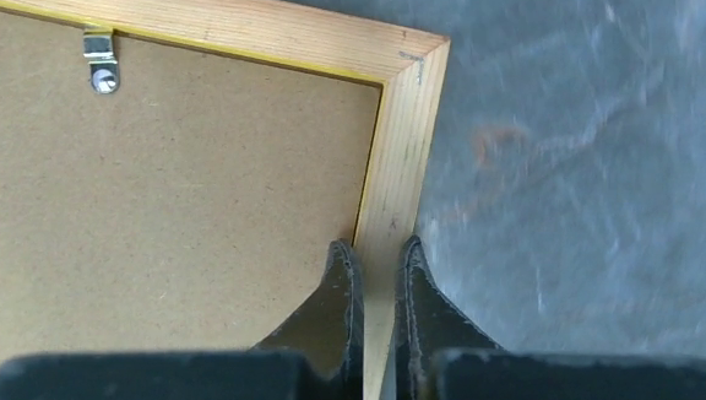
Let me know the depth of the surface at x=331, y=144. A rough figure will do. -> 16 centimetres
depth from camera for the surface at x=48, y=84
A rough figure will do. -> 15 centimetres
Looking at this photo, what's the depth of the surface at x=660, y=230? A rough figure will do. -> 17 centimetres
If I'm looking through this camera, how far away is the surface at x=548, y=43? A rough figure will do. -> 16 centimetres
what is distance of the surface at x=630, y=87 to the camera
A rough figure will do. -> 16 centimetres
